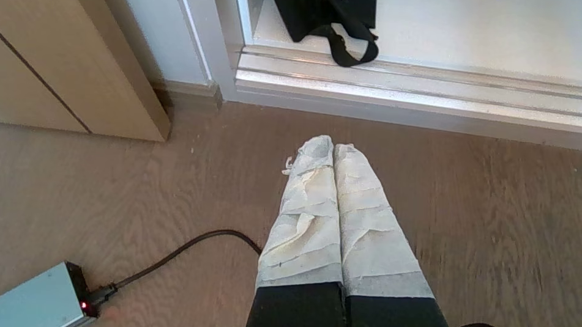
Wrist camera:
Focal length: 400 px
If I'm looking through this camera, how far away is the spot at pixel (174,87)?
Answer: 31.9 inches.
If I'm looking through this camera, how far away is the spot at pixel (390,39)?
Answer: 33.3 inches.
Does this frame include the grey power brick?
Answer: Yes.
